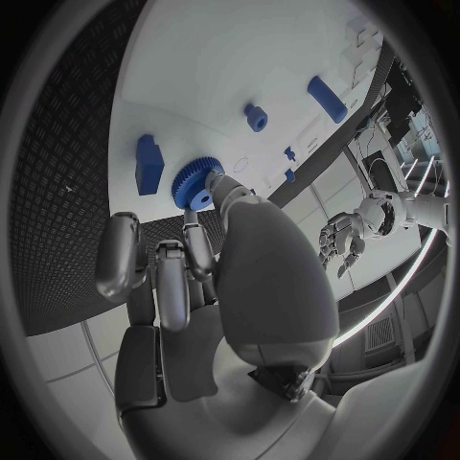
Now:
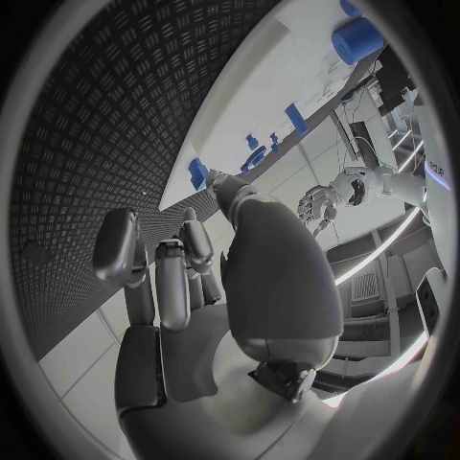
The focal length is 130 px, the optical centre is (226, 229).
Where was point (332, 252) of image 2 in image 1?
[345, 301]
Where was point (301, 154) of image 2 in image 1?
[313, 196]
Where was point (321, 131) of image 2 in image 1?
[334, 171]
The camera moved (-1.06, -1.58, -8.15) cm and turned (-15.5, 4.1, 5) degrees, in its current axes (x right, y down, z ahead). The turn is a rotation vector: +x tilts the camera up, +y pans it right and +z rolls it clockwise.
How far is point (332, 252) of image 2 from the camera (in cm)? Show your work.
Same point in image 1: (345, 301)
Lens distortion: too large to triangulate
Depth by eye: about 289.1 cm
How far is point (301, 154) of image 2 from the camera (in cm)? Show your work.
Same point in image 1: (313, 196)
Lens distortion: too large to triangulate
Depth by eye: about 126.6 cm
